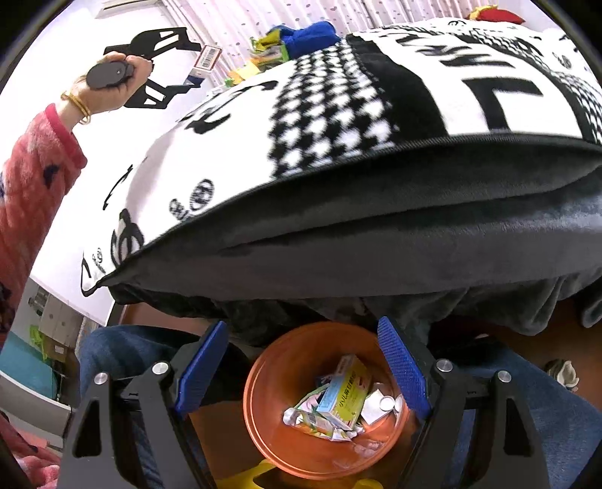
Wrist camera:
1. What's the as-the-crow-flies distance from point <321, 304> to the orange bin at <271, 376>? If it isn't there, say absent.
7 inches
